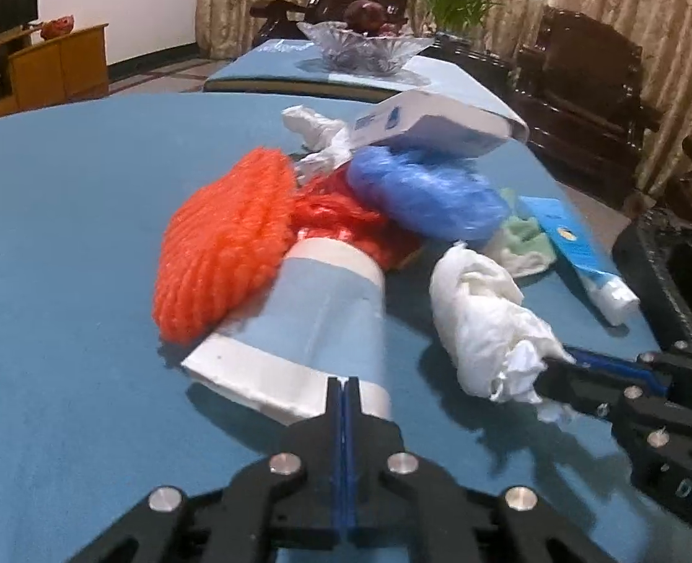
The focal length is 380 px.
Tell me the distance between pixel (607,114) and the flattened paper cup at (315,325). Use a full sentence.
The distance from pixel (607,114) to the flattened paper cup at (315,325) is 255.3 centimetres.

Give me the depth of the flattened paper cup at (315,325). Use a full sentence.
The camera is separated from the flattened paper cup at (315,325) by 14.6 centimetres.

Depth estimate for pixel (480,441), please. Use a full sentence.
The camera is separated from pixel (480,441) by 15.2 centimetres.

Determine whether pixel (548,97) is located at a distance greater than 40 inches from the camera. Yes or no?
Yes

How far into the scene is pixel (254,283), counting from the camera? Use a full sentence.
From the viewpoint of this photo, pixel (254,283) is 15.2 centimetres away.

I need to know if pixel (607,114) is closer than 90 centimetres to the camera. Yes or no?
No

